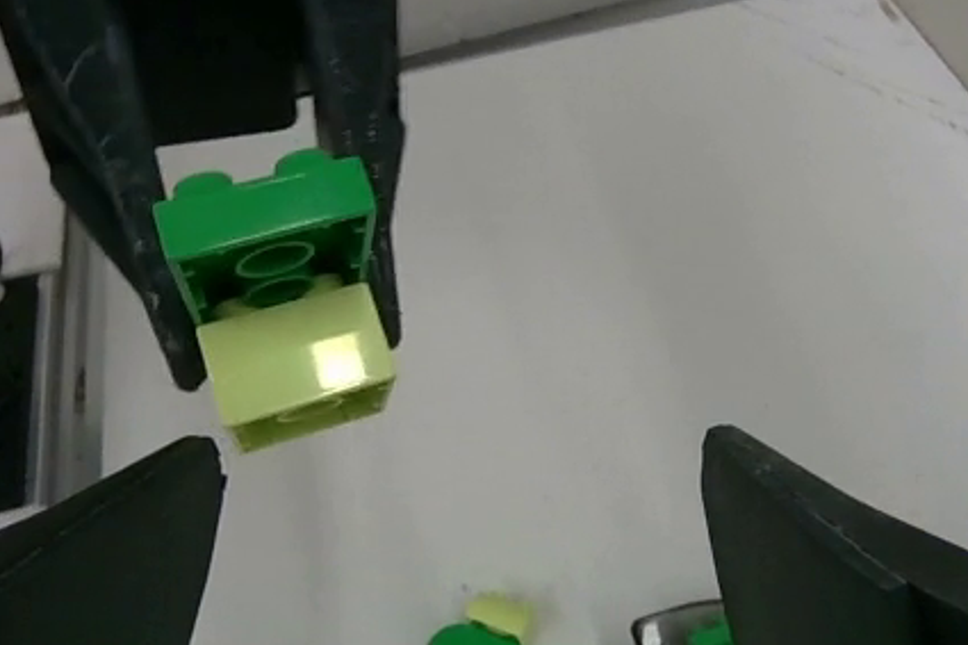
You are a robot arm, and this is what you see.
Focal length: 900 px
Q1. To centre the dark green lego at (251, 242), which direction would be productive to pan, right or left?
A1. Left

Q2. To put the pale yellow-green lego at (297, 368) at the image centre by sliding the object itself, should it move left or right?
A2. Right

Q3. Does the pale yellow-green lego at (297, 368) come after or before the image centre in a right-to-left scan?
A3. After

